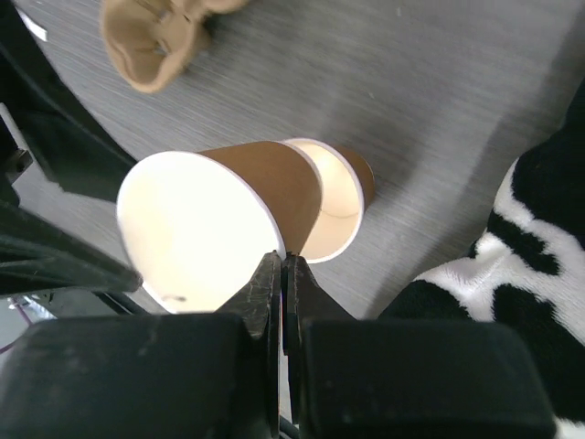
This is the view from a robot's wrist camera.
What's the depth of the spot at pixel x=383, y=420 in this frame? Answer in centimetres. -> roughly 2.9 centimetres
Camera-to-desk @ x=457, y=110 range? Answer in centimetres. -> roughly 27.6 centimetres
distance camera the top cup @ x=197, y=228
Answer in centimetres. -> roughly 17.9 centimetres
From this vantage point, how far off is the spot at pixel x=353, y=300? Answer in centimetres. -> roughly 35.4 centimetres
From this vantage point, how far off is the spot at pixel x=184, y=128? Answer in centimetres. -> roughly 39.3 centimetres
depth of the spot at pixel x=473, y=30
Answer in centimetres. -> roughly 26.0 centimetres
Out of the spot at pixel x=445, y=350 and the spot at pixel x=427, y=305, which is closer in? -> the spot at pixel x=445, y=350
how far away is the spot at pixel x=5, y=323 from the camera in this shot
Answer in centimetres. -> roughly 67.5 centimetres
